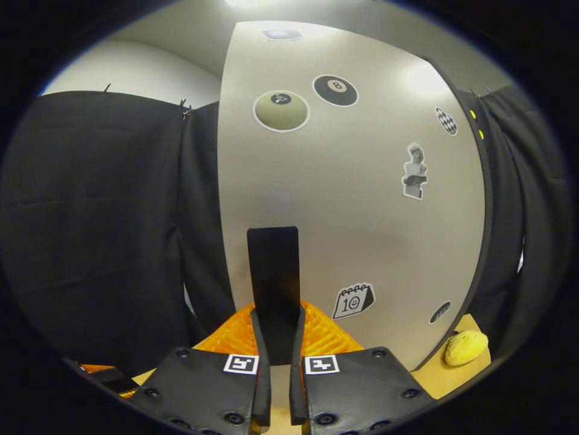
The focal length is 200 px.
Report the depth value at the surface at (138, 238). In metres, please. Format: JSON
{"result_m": 0.325}
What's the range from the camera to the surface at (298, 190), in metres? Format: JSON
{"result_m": 0.149}
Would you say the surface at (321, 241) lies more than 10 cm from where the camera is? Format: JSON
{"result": true}
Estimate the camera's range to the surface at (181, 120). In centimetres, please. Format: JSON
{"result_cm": 39.6}
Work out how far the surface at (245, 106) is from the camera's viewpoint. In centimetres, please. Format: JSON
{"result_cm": 13.7}
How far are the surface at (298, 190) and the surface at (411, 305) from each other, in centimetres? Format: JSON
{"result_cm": 20.0}
